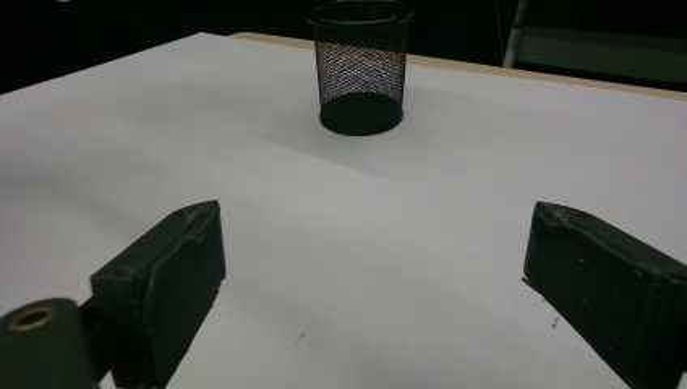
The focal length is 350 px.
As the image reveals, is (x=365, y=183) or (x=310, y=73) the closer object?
(x=365, y=183)

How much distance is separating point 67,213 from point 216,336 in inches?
6.84

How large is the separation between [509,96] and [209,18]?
1.524 meters

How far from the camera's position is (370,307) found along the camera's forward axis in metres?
0.187

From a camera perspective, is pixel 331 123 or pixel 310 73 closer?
pixel 331 123

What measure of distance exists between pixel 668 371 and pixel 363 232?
6.83 inches

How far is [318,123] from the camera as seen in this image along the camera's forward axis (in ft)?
1.140

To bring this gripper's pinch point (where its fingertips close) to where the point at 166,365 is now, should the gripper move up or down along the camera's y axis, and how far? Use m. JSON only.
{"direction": "down", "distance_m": 0.026}

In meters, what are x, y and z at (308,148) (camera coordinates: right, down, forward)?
(-0.030, -0.040, 0.313)

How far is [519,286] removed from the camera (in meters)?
0.191

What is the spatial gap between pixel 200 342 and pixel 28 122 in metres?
0.376

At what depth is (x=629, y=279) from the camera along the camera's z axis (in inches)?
2.50

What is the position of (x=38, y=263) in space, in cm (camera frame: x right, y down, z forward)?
(-19.5, 4.5, 22.3)

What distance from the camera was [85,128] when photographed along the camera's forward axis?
36.6 centimetres

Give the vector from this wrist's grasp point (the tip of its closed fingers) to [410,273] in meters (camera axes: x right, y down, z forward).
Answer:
(0.030, 0.039, 0.090)

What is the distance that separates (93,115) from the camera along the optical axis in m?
0.388

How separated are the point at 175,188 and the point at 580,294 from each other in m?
0.274

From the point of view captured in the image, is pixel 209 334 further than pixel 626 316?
Yes

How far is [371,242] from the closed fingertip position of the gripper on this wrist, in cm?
11.3

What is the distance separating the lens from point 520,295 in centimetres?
18.7

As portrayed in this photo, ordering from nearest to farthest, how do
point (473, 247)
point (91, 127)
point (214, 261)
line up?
point (214, 261), point (473, 247), point (91, 127)

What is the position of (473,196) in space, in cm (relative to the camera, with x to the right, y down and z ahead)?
(9.3, 0.2, 25.1)

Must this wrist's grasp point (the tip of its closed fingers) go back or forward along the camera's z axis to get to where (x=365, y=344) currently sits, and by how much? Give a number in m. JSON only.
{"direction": "forward", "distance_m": 0.058}

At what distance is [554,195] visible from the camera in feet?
0.810

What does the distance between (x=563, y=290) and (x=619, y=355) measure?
0.050ft

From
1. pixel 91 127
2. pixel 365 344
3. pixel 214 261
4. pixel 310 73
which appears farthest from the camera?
pixel 310 73

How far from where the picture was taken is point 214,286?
0.283 ft
